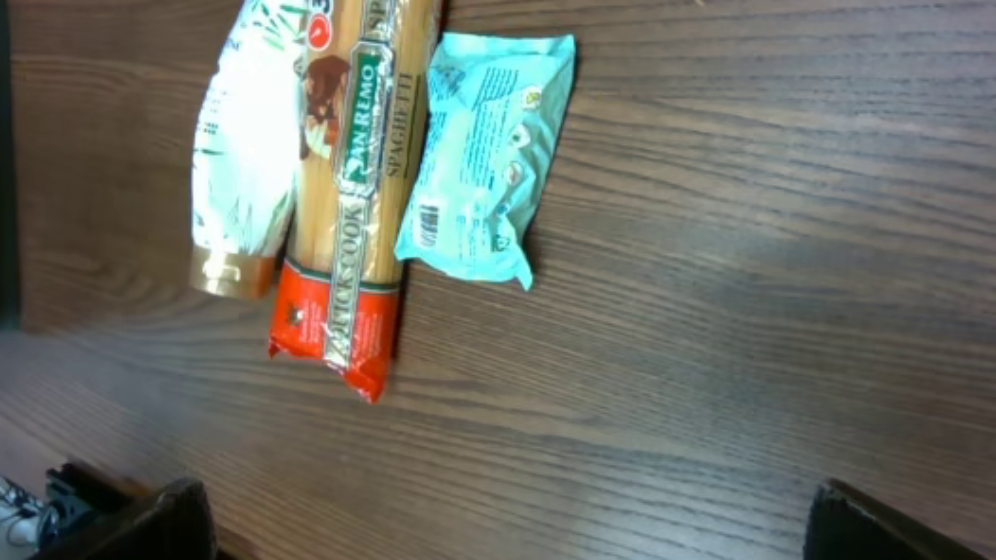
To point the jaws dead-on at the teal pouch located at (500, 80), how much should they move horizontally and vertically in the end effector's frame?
Move 4 mm left and 39 mm up.
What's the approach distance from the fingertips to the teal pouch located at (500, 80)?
244 mm ahead.
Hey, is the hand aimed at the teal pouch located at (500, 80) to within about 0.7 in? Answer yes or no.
No.
